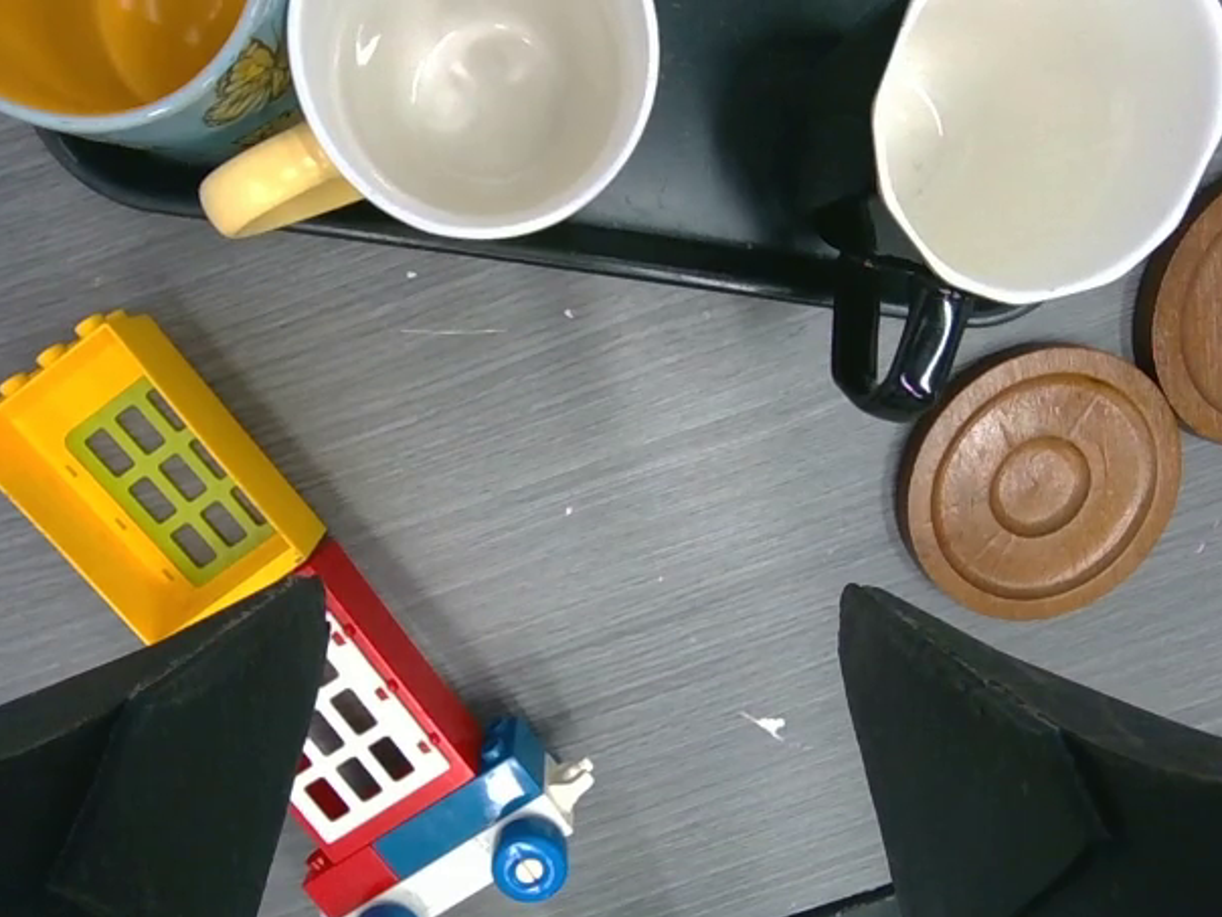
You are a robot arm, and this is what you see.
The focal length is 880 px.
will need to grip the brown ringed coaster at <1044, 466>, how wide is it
roughly 10.8 centimeters
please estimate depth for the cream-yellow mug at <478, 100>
It's about 27.7 centimeters away.
